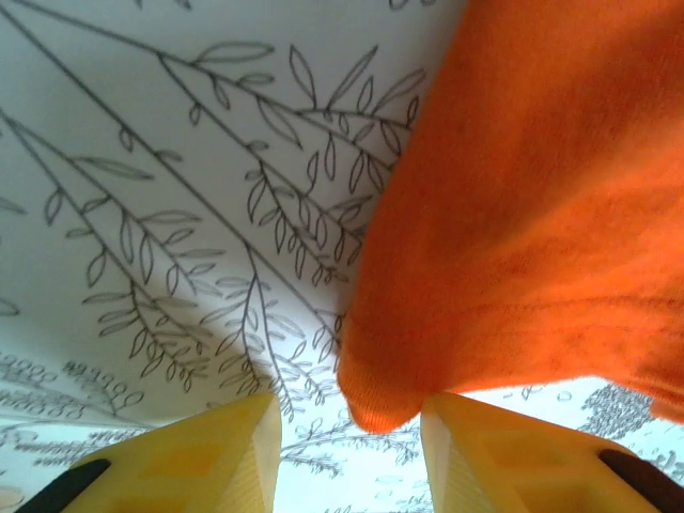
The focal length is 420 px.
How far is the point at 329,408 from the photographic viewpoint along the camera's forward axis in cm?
10.4

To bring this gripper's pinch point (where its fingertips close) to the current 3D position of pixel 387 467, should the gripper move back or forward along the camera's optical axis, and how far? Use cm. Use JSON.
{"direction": "forward", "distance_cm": 3.9}

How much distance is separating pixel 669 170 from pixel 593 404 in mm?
101

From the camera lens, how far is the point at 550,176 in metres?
0.065

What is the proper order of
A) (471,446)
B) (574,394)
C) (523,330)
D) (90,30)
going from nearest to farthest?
(90,30) → (471,446) → (523,330) → (574,394)

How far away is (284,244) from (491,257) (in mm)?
37

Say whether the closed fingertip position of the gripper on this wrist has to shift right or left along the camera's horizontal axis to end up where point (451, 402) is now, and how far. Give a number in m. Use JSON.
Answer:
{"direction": "right", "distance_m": 0.019}

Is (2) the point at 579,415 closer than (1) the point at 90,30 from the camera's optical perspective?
No

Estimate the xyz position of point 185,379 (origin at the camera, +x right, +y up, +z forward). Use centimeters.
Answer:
(-3.3, -2.5, 8.4)

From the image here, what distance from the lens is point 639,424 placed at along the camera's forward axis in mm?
165

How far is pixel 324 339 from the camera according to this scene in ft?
0.285

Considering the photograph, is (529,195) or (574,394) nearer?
(529,195)

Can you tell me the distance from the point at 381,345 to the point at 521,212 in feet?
0.119

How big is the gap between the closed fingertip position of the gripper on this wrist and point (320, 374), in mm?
11

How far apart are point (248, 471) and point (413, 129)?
0.194ft

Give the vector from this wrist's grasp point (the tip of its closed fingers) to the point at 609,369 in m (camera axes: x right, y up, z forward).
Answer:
(0.065, 0.006, 0.011)

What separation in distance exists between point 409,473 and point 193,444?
0.095 metres

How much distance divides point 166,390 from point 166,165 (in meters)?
0.051

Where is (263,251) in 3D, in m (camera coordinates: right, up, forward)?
(-0.014, 0.001, 0.069)

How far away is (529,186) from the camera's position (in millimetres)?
66

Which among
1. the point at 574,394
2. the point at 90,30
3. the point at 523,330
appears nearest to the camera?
the point at 90,30

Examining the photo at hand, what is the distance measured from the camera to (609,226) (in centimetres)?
7.8

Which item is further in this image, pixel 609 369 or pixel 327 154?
pixel 609 369

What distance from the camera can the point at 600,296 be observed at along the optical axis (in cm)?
9.0

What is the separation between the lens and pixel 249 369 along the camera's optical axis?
0.286 ft

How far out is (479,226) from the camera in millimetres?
70

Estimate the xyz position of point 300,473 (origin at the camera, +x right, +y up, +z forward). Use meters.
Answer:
(-0.013, -0.064, 0.122)
